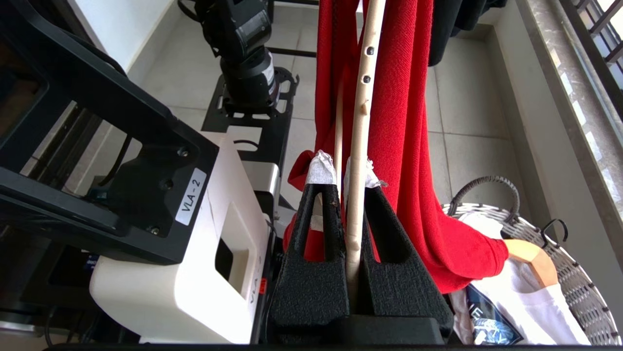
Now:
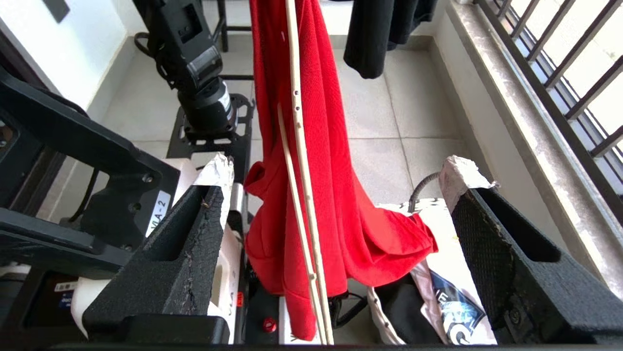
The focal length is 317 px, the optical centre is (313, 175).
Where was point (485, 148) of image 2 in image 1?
[537, 154]
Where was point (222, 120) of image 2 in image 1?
[264, 94]
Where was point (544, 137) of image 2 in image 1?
[613, 151]
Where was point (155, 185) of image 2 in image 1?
[191, 160]
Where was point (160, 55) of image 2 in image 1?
[208, 19]
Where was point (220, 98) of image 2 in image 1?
[264, 70]
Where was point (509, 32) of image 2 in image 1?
[588, 27]
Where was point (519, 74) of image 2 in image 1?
[591, 76]
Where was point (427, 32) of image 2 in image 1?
[487, 21]
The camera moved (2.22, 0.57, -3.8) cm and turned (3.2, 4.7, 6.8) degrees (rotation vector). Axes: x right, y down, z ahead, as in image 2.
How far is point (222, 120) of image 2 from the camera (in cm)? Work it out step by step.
Match in image 1: (264, 94)
Lens distortion: small
With the camera's turn undone = (264, 94) rotated by (-3.2, -4.7, -6.8) degrees = (229, 119)
Shift in x = 229 − 222 = 7 px, too small to triangulate
Depth by eye ≈ 58.3 cm
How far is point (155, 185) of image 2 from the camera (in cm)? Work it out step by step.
Match in image 1: (191, 160)
Lens distortion: small
With the camera's turn undone = (191, 160) rotated by (-3.2, -4.7, -6.8) degrees = (160, 194)
Shift in y = 194 − 185 = 9 px, too small to triangulate
Depth by eye ≈ 25.2 cm
